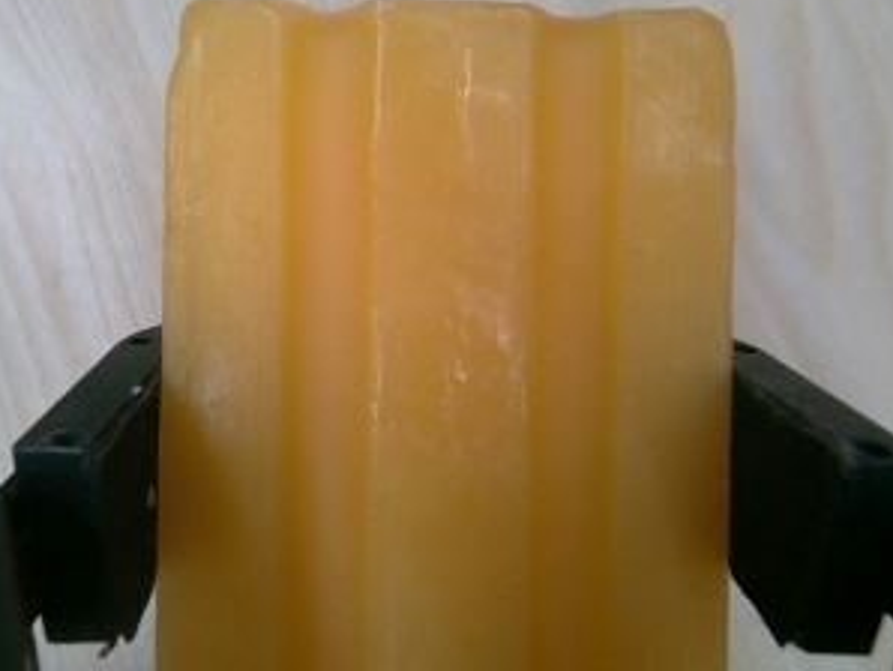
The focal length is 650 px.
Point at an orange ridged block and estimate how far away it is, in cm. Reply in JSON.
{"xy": [442, 492], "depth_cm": 7.4}
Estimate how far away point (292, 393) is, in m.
0.08
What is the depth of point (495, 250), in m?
0.07
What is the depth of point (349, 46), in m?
0.08
